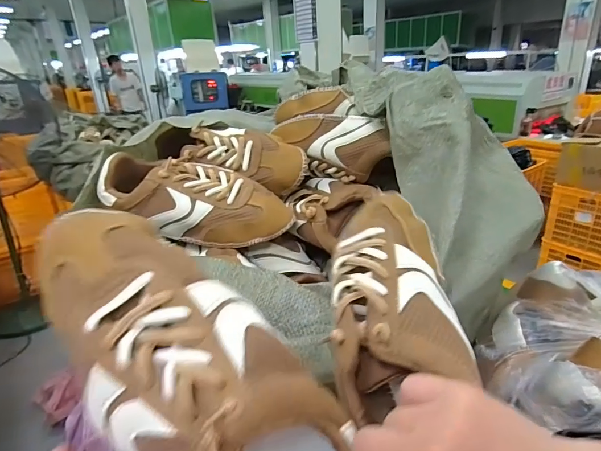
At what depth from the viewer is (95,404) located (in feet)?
0.644

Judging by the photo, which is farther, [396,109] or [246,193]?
[246,193]

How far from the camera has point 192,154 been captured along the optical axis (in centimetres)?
49.4

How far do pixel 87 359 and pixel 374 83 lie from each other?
412 millimetres

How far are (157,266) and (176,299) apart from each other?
0.020m

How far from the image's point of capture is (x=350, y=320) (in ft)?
0.765

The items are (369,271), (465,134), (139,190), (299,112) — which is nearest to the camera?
(369,271)

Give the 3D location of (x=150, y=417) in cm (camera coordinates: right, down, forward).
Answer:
(-7.1, 9.2, 19.0)

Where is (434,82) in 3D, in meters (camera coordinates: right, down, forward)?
(0.140, -0.149, 0.385)

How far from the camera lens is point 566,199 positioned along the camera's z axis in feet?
7.424

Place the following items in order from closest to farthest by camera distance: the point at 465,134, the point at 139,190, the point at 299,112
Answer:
the point at 465,134 → the point at 139,190 → the point at 299,112

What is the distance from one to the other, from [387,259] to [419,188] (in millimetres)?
143

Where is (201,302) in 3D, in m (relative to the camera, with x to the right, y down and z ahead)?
(-0.052, 0.041, 0.207)

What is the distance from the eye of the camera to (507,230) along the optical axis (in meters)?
0.377

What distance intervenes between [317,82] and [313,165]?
0.759 ft

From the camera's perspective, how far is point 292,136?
1.609 feet

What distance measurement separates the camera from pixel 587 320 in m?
0.402

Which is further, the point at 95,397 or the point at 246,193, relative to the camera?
the point at 246,193

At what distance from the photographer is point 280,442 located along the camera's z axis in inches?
9.54

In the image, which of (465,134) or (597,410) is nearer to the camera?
(597,410)

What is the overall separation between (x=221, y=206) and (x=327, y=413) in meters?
0.277

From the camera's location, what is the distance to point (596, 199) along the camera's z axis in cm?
212.5

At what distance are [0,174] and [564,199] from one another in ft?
11.051
